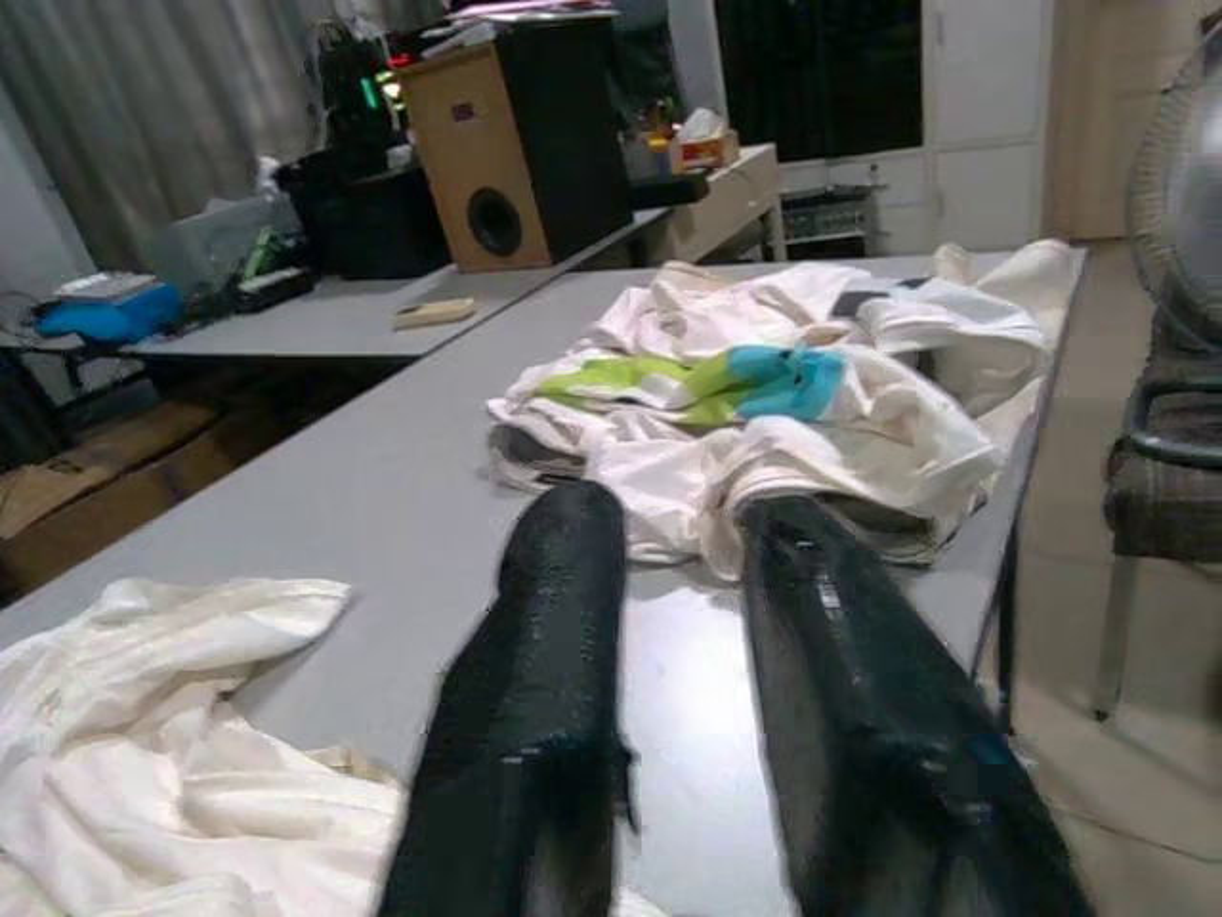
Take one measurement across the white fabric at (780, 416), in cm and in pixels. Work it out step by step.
True size ~ 38.4 cm
Edges: (521, 433), (1032, 401)
Size in pixels = sqrt((1032 - 521)**2 + (433 - 401)**2) = 512 px
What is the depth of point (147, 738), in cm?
40.9
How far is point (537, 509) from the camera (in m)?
0.10
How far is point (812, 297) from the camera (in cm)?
72.5
